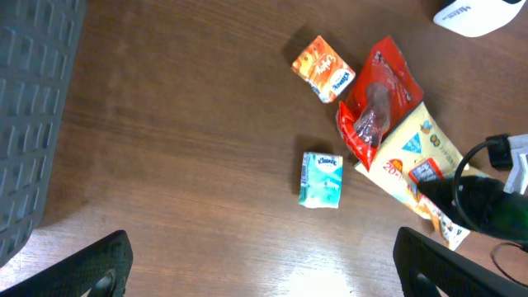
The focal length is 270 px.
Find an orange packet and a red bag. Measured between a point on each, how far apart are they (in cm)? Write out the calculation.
Orange packet: at (319, 66), depth: about 35.1 cm
Red bag: at (385, 95), depth: about 36.9 cm
Gap in the image plane: about 10.1 cm
Depth gap = 36.9 - 35.1 = 1.8 cm
Straight-line distance = sqrt(gap in the image plane^2 + depth gap^2) = sqrt(10.1^2 + 1.8^2) = 10.3 cm
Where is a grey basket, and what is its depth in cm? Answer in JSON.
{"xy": [41, 24], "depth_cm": 23.6}
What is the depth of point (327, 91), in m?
0.358
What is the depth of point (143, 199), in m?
0.354
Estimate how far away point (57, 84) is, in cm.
29.1
